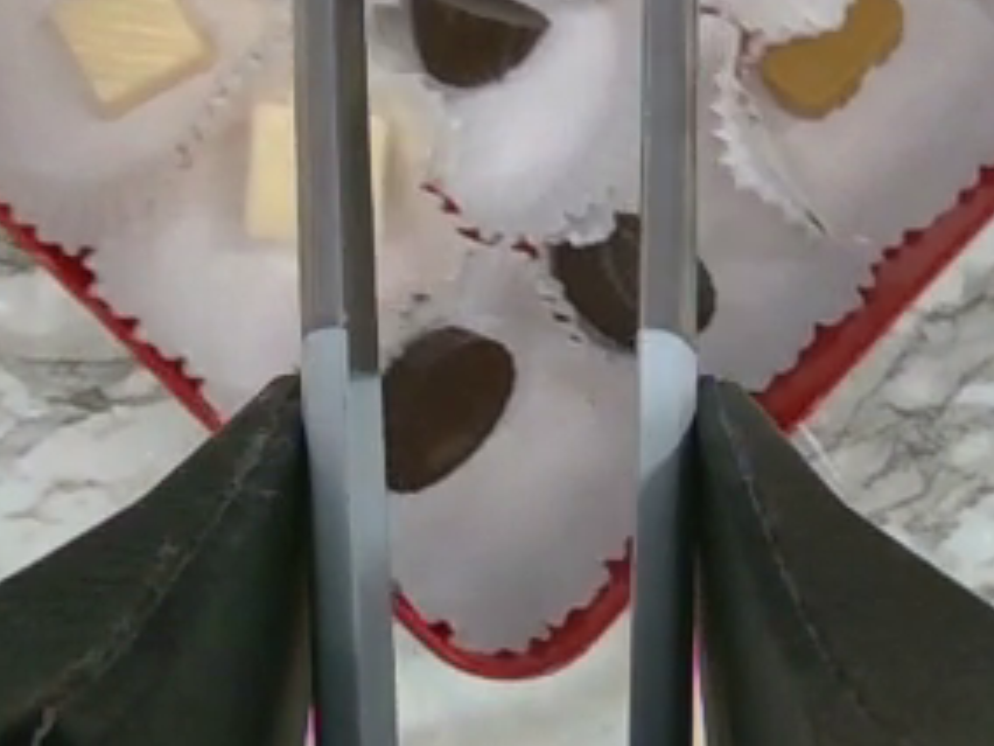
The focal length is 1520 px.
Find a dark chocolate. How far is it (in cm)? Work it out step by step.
Pixel: (477, 26)
Opposite edges: (408, 17), (528, 57)
Span in the image = √((528 − 408)² + (57 − 17)²) = 126 px
Physical span ≈ 2.6 cm
Distance = focal length × physical span ÷ span in the image = 1520 × 2.6 ÷ 126 = 31.4 cm
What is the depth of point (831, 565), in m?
0.096
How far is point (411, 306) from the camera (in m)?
0.311
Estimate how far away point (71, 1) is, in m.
0.298
